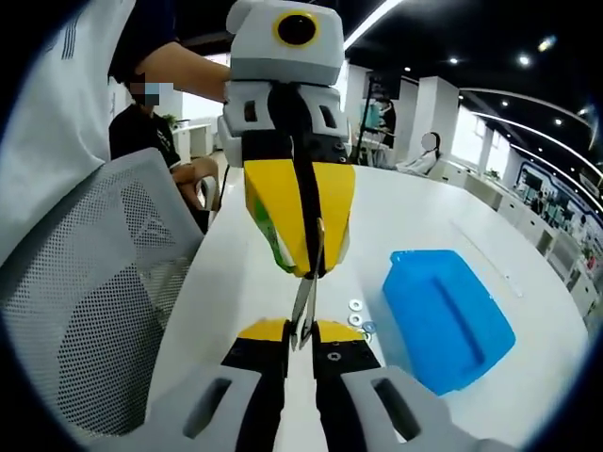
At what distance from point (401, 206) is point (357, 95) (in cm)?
410.8

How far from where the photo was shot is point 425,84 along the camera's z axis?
9.149 ft

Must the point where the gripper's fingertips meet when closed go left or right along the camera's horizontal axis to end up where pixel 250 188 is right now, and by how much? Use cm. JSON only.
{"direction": "left", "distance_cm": 2.5}

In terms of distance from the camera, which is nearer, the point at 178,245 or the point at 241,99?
the point at 241,99

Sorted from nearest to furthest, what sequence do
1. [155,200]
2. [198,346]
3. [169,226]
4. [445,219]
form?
1. [198,346]
2. [155,200]
3. [169,226]
4. [445,219]

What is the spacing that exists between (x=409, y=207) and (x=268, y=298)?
1.429 feet

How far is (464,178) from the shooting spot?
2.17 meters

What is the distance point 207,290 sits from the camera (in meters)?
0.20

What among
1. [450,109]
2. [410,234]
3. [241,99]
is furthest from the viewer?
[450,109]

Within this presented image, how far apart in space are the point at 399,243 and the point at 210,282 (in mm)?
303

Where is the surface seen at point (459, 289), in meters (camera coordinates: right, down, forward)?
(0.211, 0.080, 0.200)

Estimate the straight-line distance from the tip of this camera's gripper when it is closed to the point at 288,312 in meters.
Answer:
0.07

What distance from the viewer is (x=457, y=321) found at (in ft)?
0.58

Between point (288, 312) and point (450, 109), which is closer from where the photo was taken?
point (288, 312)

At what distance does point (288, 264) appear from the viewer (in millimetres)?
71

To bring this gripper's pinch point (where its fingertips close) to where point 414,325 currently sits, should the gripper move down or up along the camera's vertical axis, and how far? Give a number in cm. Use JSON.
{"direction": "down", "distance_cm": 2.9}

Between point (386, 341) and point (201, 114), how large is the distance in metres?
4.97

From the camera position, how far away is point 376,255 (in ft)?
0.94

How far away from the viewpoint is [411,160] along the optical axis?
2.05 meters

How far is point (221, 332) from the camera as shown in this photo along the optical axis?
16.0 centimetres

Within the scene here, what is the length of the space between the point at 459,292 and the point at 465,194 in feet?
2.98

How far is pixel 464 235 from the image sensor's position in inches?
14.90

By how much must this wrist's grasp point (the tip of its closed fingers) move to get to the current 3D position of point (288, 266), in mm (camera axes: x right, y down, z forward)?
(-9, -49, -54)

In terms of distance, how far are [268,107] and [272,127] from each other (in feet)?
0.08

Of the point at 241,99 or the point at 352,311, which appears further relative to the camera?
the point at 352,311

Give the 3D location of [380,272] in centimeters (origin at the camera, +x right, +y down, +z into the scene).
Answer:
(10.6, 5.8, 25.6)

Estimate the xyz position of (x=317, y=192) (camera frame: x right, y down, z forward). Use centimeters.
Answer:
(0.6, -1.6, 8.1)
